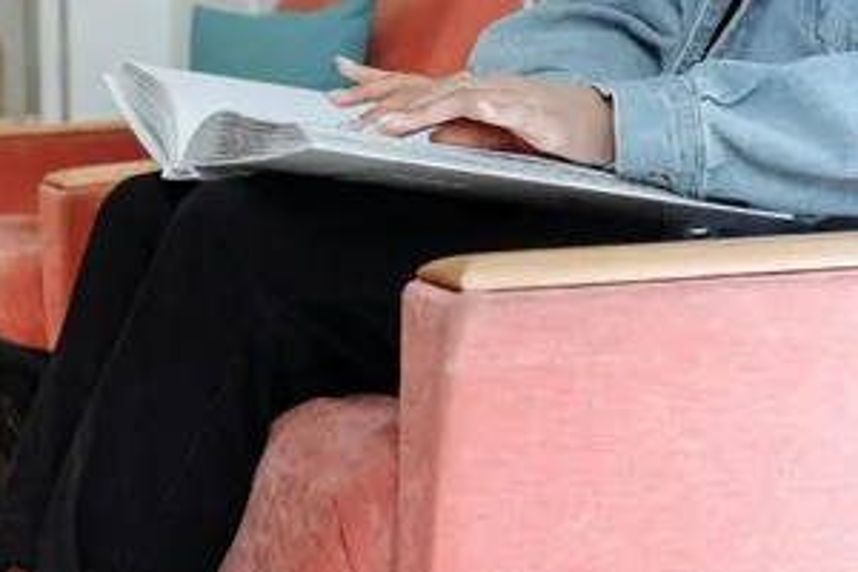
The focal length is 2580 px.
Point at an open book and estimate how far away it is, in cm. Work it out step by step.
Pixel: (364, 155)
Edge pixels: (118, 104), (787, 218)
Size in pixels = √((787 − 118)² + (218 − 104)²) = 679 px
True size ≈ 45.7 cm
Depth = focal length × true size / size in pixels = 2580 × 45.7 / 679 = 173.6 cm
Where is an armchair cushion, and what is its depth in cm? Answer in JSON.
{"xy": [318, 547], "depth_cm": 174.7}
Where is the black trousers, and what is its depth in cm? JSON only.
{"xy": [213, 387], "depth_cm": 177.5}
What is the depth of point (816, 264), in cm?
166.2
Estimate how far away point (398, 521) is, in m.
1.73
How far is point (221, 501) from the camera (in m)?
1.79
